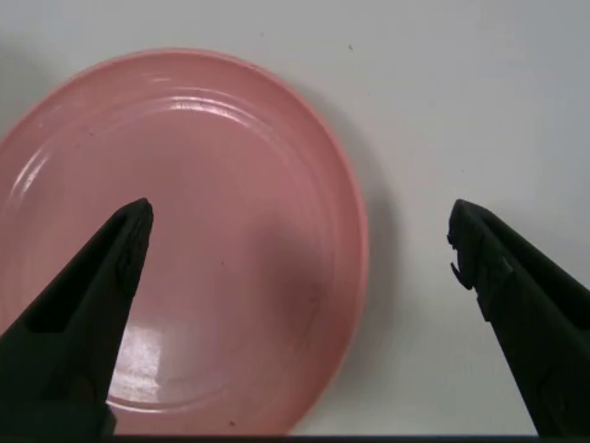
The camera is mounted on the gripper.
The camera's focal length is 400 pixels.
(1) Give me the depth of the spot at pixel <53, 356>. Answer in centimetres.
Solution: 6.5
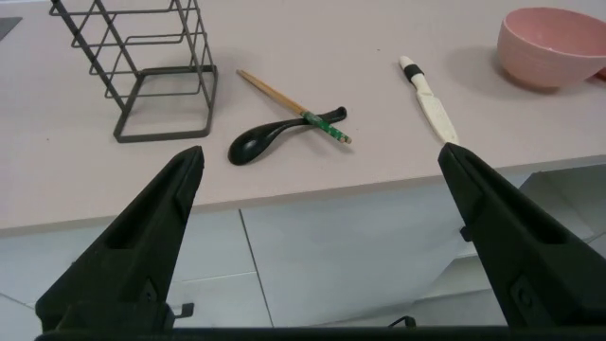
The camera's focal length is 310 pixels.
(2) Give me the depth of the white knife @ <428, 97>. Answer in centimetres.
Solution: 42.8
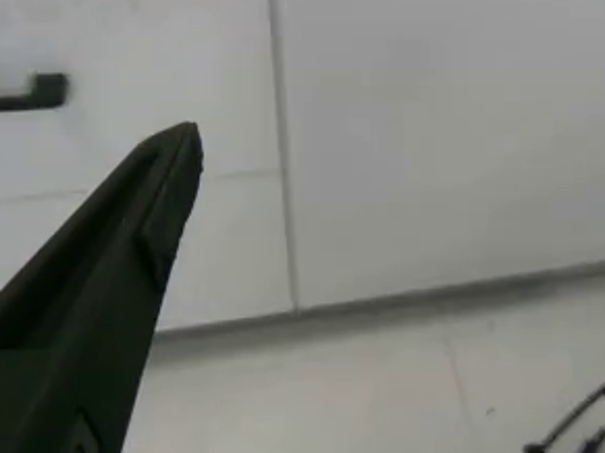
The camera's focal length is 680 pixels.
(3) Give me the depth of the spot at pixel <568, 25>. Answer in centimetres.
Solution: 47.4
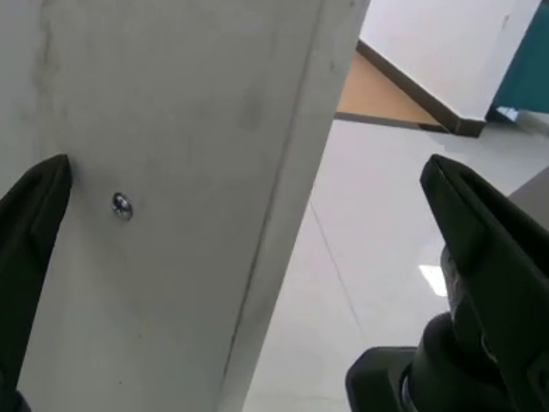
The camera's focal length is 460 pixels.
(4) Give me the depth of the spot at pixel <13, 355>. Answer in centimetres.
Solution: 8.3
